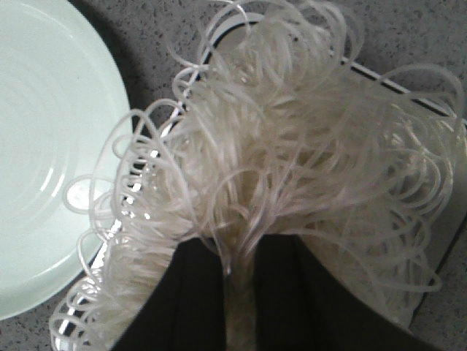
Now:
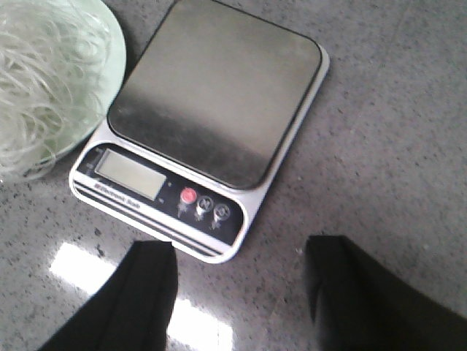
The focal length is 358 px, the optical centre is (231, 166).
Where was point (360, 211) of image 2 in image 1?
out of view
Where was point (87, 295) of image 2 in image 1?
out of view
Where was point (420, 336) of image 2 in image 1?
on the gripper
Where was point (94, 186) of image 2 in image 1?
out of view
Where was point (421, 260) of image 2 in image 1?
out of view
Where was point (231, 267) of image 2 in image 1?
out of view
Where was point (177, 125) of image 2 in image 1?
hidden
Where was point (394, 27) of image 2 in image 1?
out of view
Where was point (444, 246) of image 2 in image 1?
out of view
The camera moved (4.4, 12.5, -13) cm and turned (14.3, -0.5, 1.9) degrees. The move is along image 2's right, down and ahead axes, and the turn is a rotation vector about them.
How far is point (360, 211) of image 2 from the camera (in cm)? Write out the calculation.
Match in image 1: out of view, so can't triangulate
Estimated depth ≈ 29.8 cm
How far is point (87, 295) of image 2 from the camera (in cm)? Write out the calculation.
Match in image 1: out of view, so can't triangulate
Estimated depth ≈ 28.7 cm
